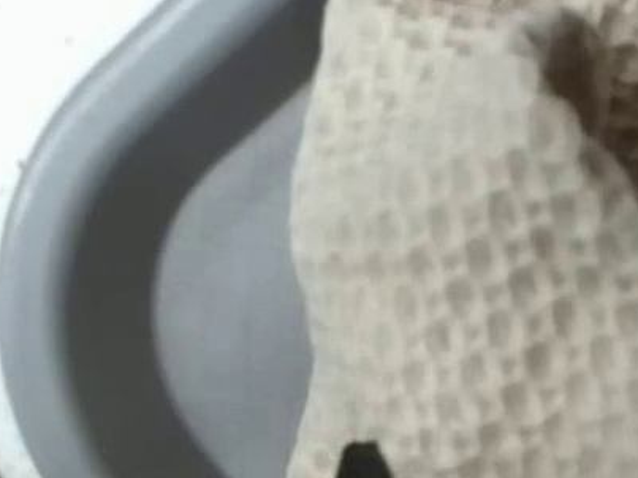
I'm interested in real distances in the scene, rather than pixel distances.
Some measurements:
**Give an estimate of the distance between the spot at <266, 379> and the spot at <404, 68>. Round it. Use a full sentence.**
Measured in 3D, the distance from the spot at <266, 379> to the spot at <404, 68> is 3 in.

**In terms of depth, which comes first from the camera: the spot at <371, 128> or the spot at <285, 155>? Use a full sentence.**
The spot at <371, 128> and the spot at <285, 155> differ in depth, and the closer of them is the spot at <371, 128>.

**What depth does the camera see the spot at <129, 10> at? Round it. Tell me briefly.**
The depth of the spot at <129, 10> is 8 in.

